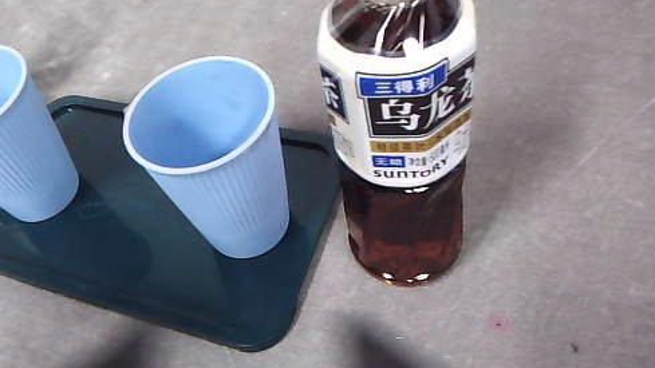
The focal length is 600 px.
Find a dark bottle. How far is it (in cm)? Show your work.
Pixel: (397, 123)
Edges: (323, 92), (472, 92)
Span in pixels = 472 - 323 = 149 px
Real span: about 5.9 cm
Depth = focal length * real span / span in pixels = 600 * 5.9 / 149 = 23.8 cm
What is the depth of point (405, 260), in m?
0.331
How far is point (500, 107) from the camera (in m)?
0.409
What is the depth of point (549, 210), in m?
0.358
